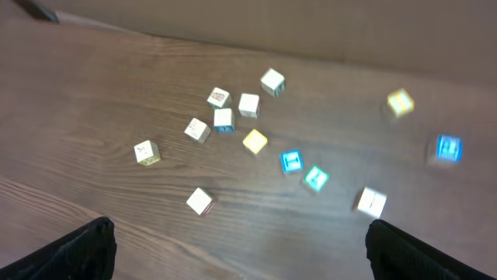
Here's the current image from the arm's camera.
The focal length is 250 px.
Is the cream cube at (220, 98) at a distance of less than 64 cm from the tips of the gripper fingers?
Answer: yes
Is the white printed cube at (197, 131) at a distance of less than 80 cm from the tips of the gripper fingers?
Answer: yes
